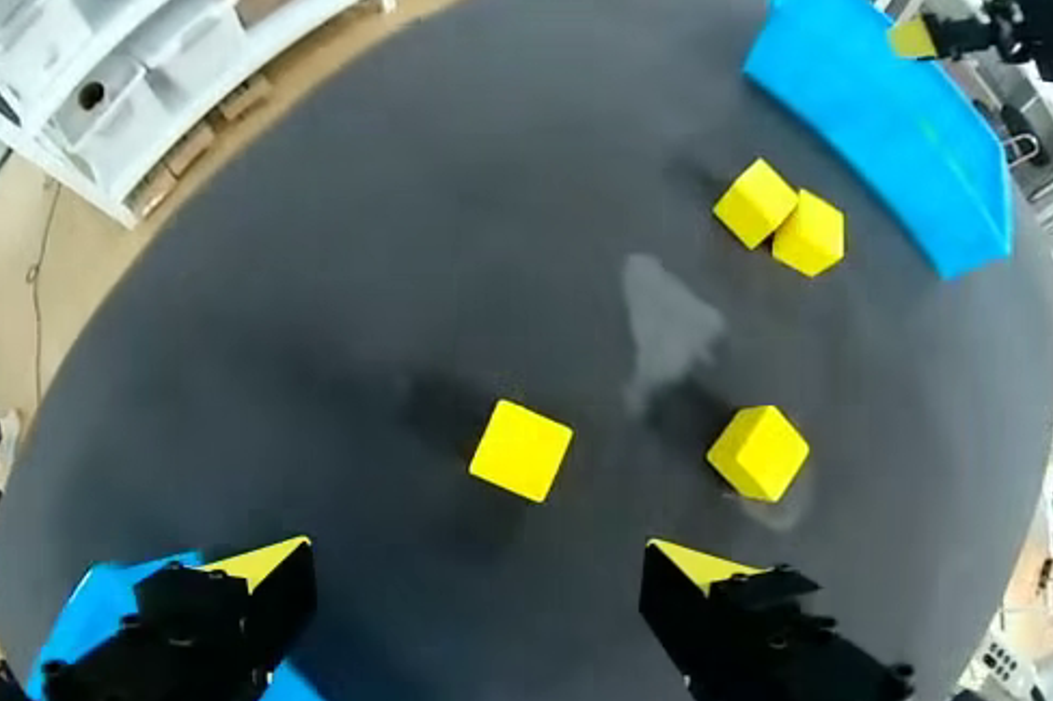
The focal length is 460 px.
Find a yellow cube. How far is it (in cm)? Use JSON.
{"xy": [521, 451], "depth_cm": 16.5}
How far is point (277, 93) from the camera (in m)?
1.112
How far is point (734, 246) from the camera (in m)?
0.205
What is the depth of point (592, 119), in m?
0.221
